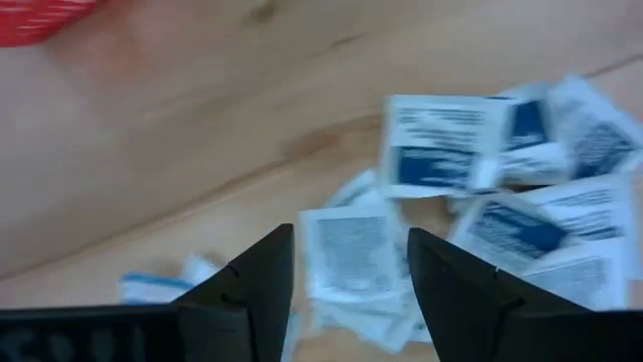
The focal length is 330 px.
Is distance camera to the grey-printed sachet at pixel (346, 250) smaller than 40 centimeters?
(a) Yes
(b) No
a
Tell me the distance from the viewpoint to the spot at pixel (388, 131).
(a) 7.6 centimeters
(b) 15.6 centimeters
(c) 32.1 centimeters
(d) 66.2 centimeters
b
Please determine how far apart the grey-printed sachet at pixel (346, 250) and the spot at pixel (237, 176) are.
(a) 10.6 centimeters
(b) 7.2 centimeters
b
